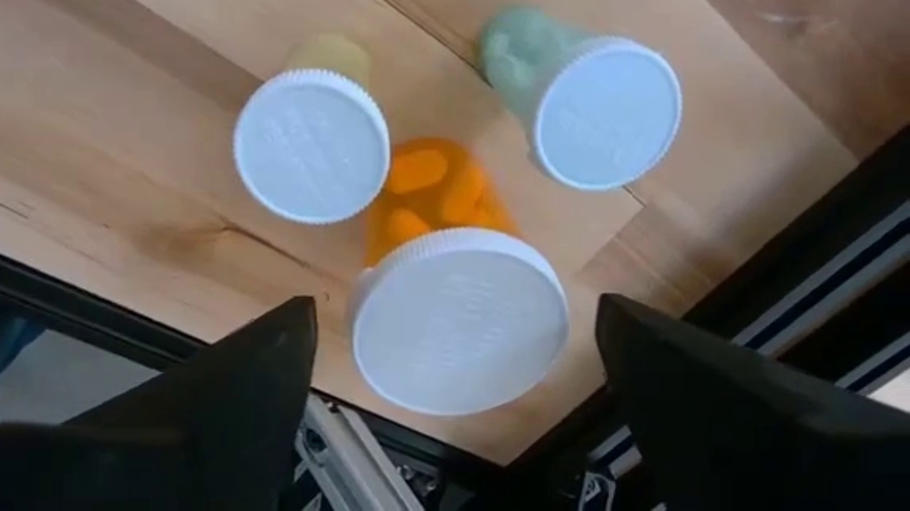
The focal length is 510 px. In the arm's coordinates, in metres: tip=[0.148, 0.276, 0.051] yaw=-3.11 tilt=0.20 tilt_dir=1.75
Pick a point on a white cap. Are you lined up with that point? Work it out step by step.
White cap: pixel (459, 300)
Where the gripper would land: (465, 313)
Gap right in the picture ≈ -0.002 m
Gap up in the picture ≈ 0.008 m
Picture right, in the arm's axes = (cos(yaw), sin(yaw)) = (cos(-3.11), sin(-3.11)) = (-1.000, -0.032)
Picture up, in the arm's axes = (-sin(yaw), cos(yaw)) = (0.032, -1.000)
Move = gap right · picture right + gap up · picture up = -0.002 · (-1.000, -0.032) + 0.008 · (0.032, -1.000) = (0.002, -0.008) m
Goal = tip + move = (0.148, 0.276) + (0.002, -0.008) = (0.150, 0.268) m
Length of the move = √(0.002² + (-0.008)²) = 0.008 m
Lined up (within 0.02 m)? 0.008 < 0.02, so yes
